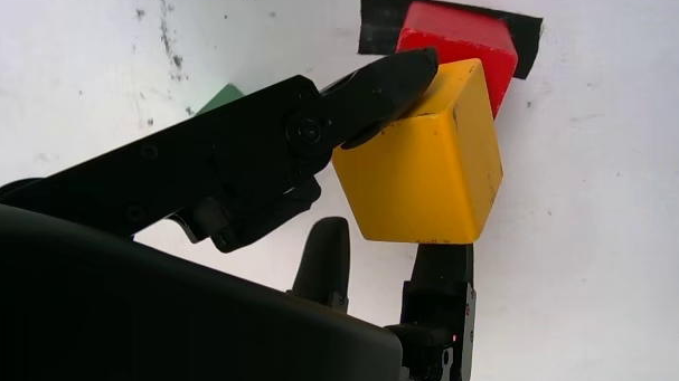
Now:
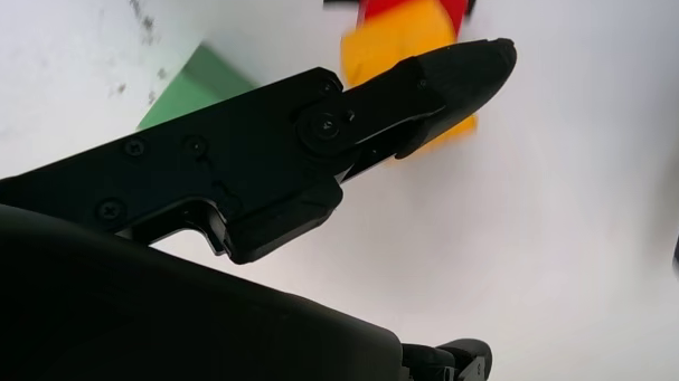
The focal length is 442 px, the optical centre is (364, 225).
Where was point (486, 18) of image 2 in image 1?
[544, 78]
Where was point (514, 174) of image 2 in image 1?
[567, 253]
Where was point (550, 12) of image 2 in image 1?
[626, 76]
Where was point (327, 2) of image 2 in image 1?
[362, 52]
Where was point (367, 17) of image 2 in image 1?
hidden
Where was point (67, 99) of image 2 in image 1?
[99, 129]
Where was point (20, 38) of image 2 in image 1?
[60, 68]
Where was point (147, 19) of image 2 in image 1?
[176, 57]
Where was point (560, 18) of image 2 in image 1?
[638, 83]
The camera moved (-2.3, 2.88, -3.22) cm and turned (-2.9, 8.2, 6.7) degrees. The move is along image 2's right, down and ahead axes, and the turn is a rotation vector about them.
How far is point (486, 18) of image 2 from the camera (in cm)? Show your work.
Match in image 1: (544, 78)
Lens distortion: small
Corrected for the turn = (544, 78) rotated by (2.9, -8.2, -6.7) degrees = (458, 44)
Shift in x = 458 - 486 = -28 px
Pixels from centre = 458 - 364 = 94 px
Depth = (focal length · move right - pixels from centre · move ahead) / shift = (442 · (-2.3) - 94 · (-3.22)) / (-28) = (-1016.6 - (-302.68)) / (-28) = -713.92 / (-28) = 25.5 cm
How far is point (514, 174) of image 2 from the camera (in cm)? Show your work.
Match in image 1: (567, 253)
Lens distortion: small
Corrected for the turn = (567, 253) rotated by (2.9, -8.2, -6.7) degrees = (495, 211)
Shift in y = 211 - 174 = 37 px
Pixels from centre = 211 - 225 = -14 px
Depth = (focal length · move down - pixels from centre · move ahead) / shift = (442 · 2.88 - (-14) · (-3.22)) / 37 = (1272.96 - 45.08) / 37 = 1227.88 / 37 = 33.2 cm
